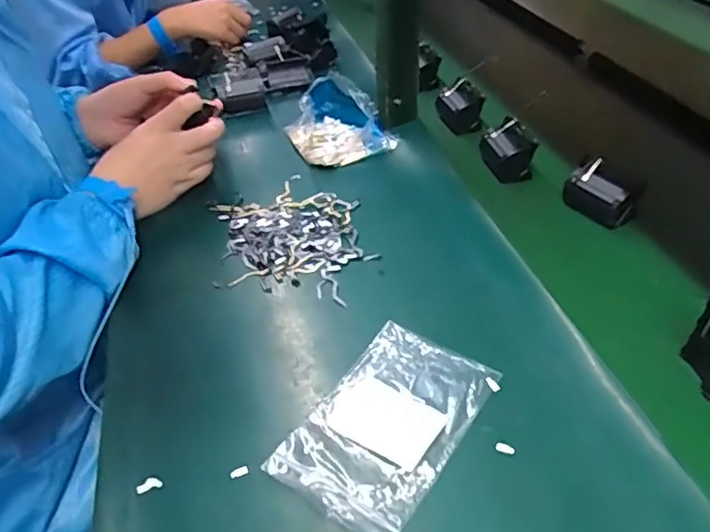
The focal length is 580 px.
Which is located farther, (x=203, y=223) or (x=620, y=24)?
(x=620, y=24)

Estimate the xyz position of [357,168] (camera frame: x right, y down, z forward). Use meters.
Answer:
(0.004, -0.112, 0.669)

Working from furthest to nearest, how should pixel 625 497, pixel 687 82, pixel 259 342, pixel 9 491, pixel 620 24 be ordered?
pixel 620 24 > pixel 687 82 > pixel 9 491 > pixel 259 342 > pixel 625 497

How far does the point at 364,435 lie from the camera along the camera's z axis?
0.40m

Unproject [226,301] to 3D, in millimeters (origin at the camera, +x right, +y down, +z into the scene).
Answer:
(-113, 31, 515)

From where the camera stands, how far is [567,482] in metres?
0.36

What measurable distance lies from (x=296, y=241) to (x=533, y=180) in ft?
0.87

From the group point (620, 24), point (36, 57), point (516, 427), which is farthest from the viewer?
point (620, 24)

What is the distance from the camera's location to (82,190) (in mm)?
541

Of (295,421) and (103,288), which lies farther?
(103,288)

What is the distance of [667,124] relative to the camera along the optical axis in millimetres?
908

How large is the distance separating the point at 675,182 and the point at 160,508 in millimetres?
935

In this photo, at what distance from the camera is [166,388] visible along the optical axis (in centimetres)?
44.8

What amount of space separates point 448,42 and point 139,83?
74.4cm

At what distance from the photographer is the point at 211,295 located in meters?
0.52

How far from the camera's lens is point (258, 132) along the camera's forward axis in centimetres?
78.4

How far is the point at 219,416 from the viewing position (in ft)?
1.38

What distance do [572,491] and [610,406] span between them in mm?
68

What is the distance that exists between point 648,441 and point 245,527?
0.26 metres

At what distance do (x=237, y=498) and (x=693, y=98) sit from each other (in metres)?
1.10

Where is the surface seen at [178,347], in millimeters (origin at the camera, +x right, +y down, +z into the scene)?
(-145, 67, 481)

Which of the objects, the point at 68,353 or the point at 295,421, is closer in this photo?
the point at 295,421

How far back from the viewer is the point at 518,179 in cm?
62.4
